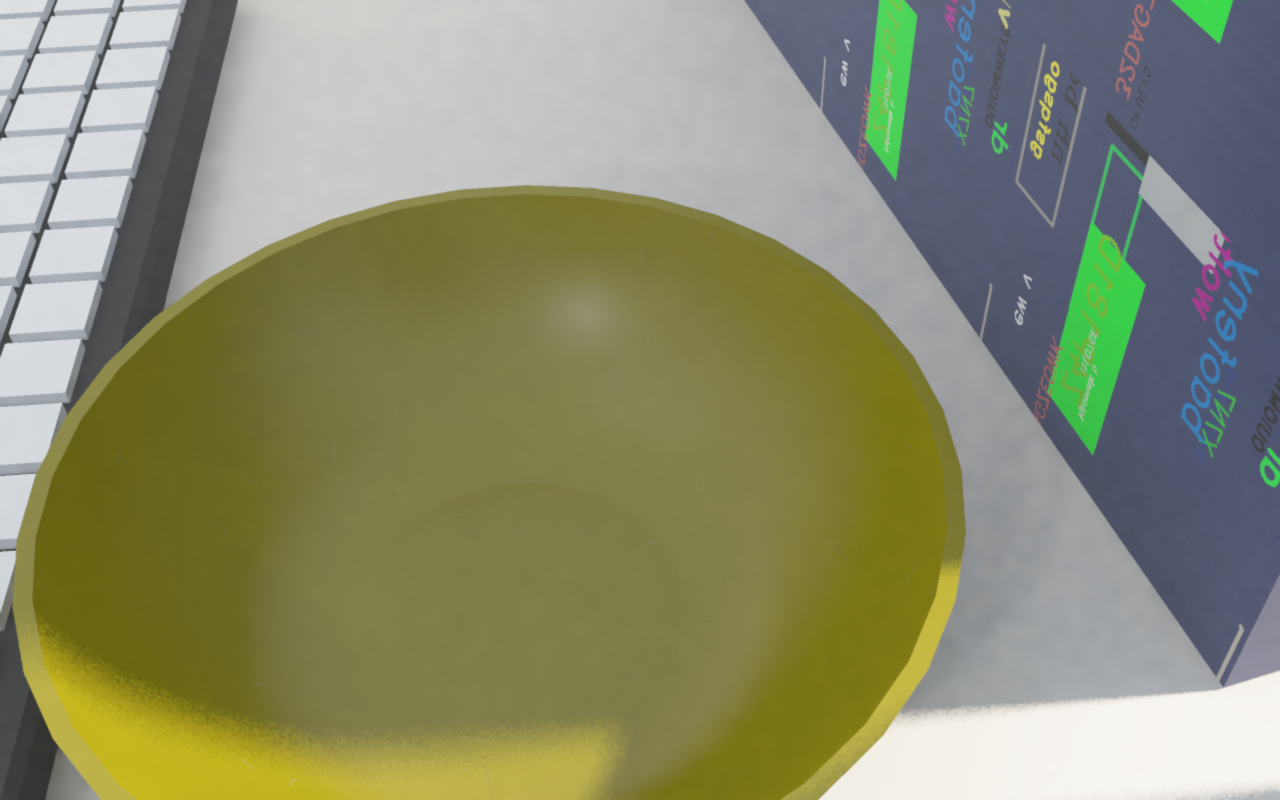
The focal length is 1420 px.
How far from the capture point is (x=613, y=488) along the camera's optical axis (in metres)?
0.287

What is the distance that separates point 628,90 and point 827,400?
0.154m

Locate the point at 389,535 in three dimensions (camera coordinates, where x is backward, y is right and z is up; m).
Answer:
(-0.280, -0.049, -0.027)

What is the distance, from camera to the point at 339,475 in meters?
0.285

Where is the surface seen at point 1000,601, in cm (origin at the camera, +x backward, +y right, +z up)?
(-27.0, 6.9, -3.8)

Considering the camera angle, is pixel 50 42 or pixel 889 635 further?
pixel 50 42

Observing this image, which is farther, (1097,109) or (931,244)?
(931,244)

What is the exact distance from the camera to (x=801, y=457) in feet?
0.891

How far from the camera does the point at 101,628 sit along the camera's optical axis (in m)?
0.235

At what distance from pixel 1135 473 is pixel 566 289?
0.388ft

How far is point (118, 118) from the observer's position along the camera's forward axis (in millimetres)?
359

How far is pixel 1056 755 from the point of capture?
0.812 feet

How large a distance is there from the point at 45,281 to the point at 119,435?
82 mm

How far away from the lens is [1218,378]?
0.768 feet

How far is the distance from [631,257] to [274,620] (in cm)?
10.0

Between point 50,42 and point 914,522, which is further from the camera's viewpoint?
point 50,42

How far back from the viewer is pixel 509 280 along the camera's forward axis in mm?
296

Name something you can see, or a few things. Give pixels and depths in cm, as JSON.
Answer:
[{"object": "bowl", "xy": [493, 518], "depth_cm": 28.2}]
